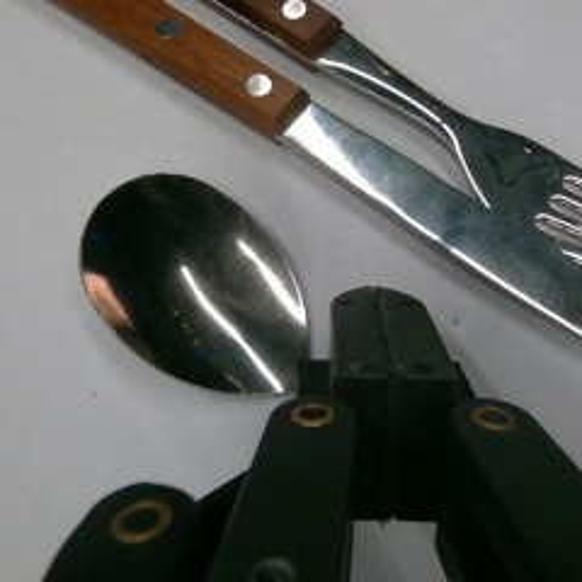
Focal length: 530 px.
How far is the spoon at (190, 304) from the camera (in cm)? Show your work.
Actual span ≈ 3.7 cm
Edges: (146, 360), (255, 224)
Span in the image = √((255 - 146)² + (360 - 224)²) = 174 px
Depth = focal length · actual span / span in the image = 530 · 3.7 / 174 = 11.3 cm
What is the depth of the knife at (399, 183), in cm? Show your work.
Actual span ≈ 1.3 cm
Edges: (383, 210), (412, 163)
Span in the image = √((412 - 383)² + (210 - 163)²) = 55 px
Depth = focal length · actual span / span in the image = 530 · 1.3 / 55 = 12.5 cm
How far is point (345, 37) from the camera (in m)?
0.129
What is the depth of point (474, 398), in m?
0.073
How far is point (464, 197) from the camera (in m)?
0.118
